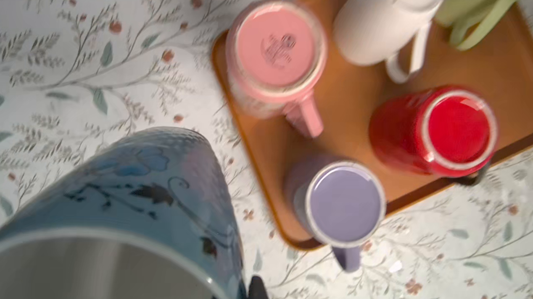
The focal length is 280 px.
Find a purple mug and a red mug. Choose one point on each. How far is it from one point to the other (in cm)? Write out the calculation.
Purple mug: pixel (334, 192), depth ≈ 26.0 cm
Red mug: pixel (432, 129), depth ≈ 26.3 cm
Gap across the image ≈ 10.7 cm
Depth gap = 26.3 - 26.0 = 0.3 cm
Straight-line distance = √(gap across the image² + depth gap²) = √(10.7² + 0.3²) = 10.7 cm
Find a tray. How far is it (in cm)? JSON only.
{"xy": [502, 68], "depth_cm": 35.3}
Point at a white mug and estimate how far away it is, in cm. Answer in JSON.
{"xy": [387, 12], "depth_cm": 26.2}
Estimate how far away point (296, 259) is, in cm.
34.2
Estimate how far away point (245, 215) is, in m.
0.344
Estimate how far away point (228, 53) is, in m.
0.239
